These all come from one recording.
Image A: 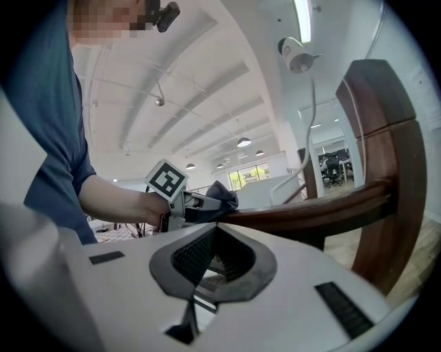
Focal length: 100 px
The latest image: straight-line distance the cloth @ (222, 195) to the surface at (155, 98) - 3.51 m.
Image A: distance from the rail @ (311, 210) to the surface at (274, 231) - 0.09 m.
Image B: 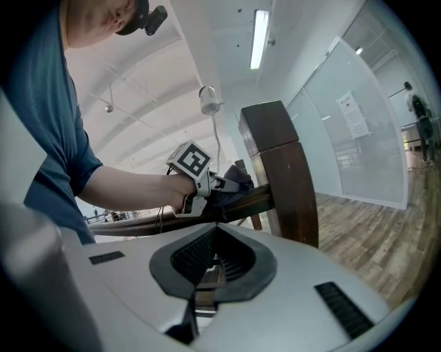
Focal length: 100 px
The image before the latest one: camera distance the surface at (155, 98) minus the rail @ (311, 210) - 2.14 m.
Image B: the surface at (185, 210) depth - 0.24 m.
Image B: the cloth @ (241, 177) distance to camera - 0.31 m.
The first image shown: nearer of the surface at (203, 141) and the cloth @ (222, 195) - The cloth @ (222, 195).
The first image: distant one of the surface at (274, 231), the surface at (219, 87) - The surface at (219, 87).
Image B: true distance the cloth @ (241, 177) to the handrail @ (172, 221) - 0.29 m.
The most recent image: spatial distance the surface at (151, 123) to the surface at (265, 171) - 4.27 m.
